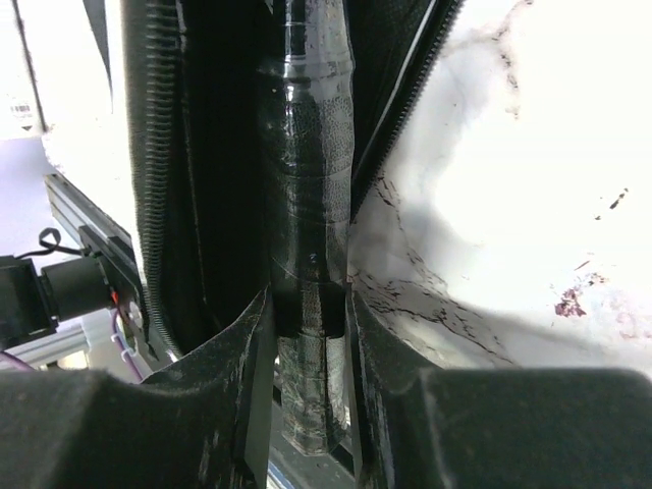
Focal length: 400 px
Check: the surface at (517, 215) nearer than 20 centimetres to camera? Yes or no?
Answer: yes
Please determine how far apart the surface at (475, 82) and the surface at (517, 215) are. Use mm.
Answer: 40 millimetres
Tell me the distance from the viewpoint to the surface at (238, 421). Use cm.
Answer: 7.3 centimetres
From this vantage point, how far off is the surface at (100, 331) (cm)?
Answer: 59.8 centimetres
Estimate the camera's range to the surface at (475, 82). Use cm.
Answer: 11.2 centimetres
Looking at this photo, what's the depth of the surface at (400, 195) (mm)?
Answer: 141 millimetres
